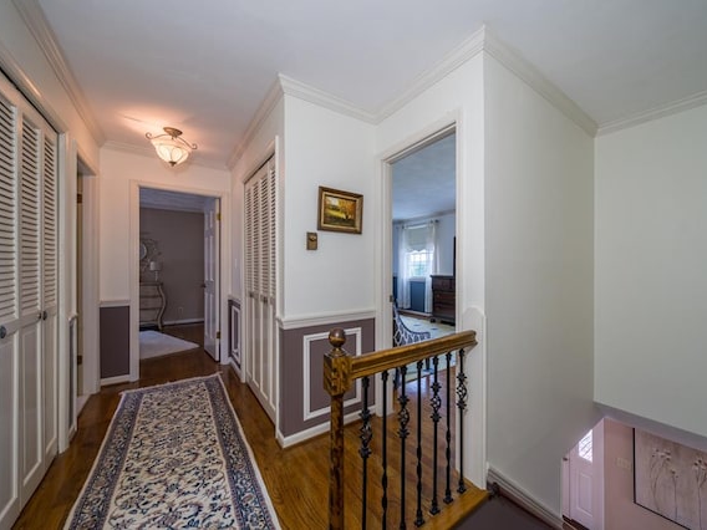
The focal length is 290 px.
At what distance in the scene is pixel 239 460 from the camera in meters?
1.90

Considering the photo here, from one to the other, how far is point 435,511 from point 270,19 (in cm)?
262

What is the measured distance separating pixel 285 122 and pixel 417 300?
6509 mm

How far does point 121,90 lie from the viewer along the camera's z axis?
85.8 inches

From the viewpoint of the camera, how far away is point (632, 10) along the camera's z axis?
4.60 ft

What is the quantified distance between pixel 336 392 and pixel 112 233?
3.28 metres

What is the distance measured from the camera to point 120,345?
10.4ft

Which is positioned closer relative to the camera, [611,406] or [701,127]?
[701,127]

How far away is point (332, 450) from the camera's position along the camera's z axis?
112 cm

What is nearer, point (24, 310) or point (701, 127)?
point (24, 310)

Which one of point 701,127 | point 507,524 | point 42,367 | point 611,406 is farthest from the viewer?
point 611,406

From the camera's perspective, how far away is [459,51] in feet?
5.44

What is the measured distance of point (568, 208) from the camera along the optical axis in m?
2.29

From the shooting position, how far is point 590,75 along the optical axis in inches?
75.0

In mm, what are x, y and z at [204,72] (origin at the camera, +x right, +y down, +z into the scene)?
(-977, -1269, 1961)

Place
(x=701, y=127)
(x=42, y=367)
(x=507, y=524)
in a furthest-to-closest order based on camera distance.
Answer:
(x=701, y=127)
(x=42, y=367)
(x=507, y=524)

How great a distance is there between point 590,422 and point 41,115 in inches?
186

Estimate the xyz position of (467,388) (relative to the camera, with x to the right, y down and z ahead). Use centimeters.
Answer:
(66, 71, 165)

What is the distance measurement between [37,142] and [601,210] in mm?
4161

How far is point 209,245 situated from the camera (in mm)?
4102

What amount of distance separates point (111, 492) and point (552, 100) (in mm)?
3743

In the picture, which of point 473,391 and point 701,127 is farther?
point 701,127

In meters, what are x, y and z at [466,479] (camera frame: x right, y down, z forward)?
(0.65, 1.23, 1.65)
